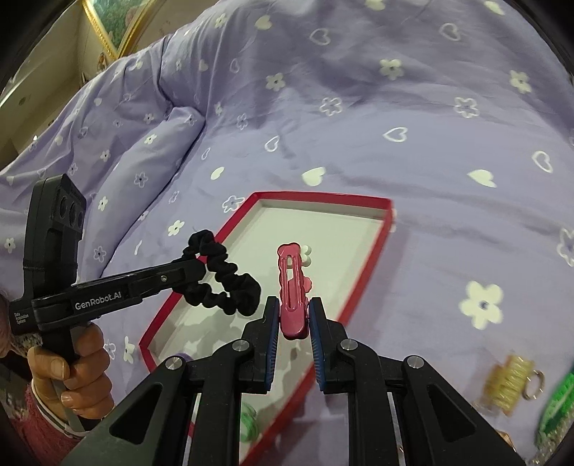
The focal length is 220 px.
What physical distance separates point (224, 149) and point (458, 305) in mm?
546

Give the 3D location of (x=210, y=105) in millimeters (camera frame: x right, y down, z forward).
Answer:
(-242, -420, 531)

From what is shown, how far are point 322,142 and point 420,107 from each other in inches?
7.13

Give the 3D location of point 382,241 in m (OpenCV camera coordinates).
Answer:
(0.084, -0.004, 0.193)

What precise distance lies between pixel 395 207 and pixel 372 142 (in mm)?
126

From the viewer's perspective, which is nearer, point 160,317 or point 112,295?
point 112,295

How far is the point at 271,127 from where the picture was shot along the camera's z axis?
1.359ft

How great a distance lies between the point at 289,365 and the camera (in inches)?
6.53

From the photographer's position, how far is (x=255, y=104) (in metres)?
0.419

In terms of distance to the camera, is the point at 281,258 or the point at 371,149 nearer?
the point at 281,258

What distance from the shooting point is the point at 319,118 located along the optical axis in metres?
0.352

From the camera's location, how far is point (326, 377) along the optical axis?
6.8 centimetres

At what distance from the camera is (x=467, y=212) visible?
170mm

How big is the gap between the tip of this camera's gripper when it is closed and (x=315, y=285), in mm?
82

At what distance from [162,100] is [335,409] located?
0.970 meters

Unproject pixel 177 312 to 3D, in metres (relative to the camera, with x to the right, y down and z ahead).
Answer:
(-0.152, 0.089, 0.258)

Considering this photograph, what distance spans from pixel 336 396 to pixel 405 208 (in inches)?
7.65

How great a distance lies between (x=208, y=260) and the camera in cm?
17.1

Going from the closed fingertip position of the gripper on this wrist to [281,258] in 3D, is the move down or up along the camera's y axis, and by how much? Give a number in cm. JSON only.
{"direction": "up", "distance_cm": 2.9}

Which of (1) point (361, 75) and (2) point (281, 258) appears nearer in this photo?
(2) point (281, 258)

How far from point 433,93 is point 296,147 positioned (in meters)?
0.265

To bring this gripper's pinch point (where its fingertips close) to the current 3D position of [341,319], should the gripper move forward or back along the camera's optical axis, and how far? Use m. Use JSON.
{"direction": "forward", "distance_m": 0.026}

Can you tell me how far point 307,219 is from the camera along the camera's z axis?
0.274 metres

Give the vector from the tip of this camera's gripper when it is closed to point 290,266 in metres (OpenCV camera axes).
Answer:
(-0.002, -0.024, 0.008)

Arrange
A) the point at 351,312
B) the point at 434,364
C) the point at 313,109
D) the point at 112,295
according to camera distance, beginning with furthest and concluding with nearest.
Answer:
the point at 313,109, the point at 351,312, the point at 434,364, the point at 112,295

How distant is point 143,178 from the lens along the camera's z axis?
508mm

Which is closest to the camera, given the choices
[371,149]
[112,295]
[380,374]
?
[380,374]
